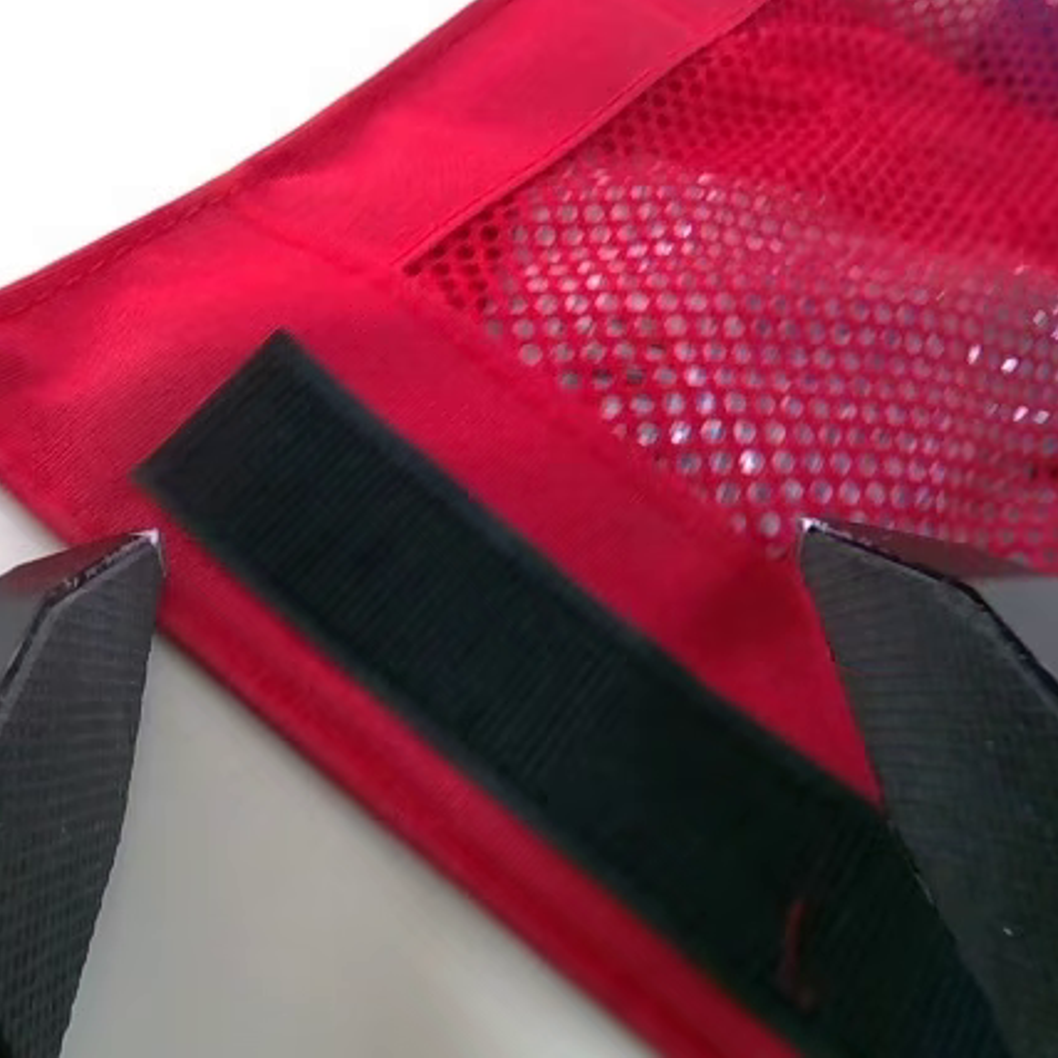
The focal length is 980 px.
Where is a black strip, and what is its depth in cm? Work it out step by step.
Position in the image: (744, 853)
Opposite edges: (527, 816), (663, 652)
Span in the image = sqrt((663 - 527)^2 + (816 - 652)^2) = 213 px
Real span: about 2.2 cm
Distance from the camera = focal length * real span / span in the image = 980 * 2.2 / 213 = 10.1 cm
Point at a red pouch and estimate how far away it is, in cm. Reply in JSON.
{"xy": [766, 216], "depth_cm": 14.0}
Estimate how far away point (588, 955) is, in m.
0.09
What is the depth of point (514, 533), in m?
0.11
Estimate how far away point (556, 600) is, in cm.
10.4
